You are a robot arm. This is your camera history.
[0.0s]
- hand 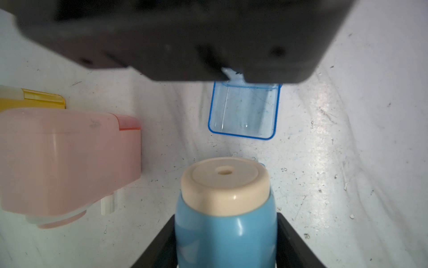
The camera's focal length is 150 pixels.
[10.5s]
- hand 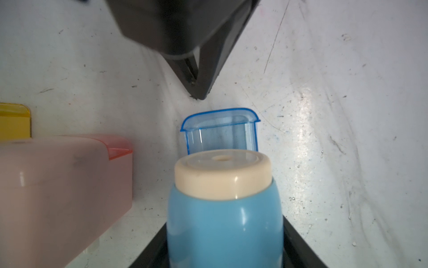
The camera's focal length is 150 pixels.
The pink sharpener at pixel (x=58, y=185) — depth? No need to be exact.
8 cm
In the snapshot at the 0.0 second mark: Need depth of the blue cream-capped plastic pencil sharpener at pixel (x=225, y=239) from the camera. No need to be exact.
6 cm
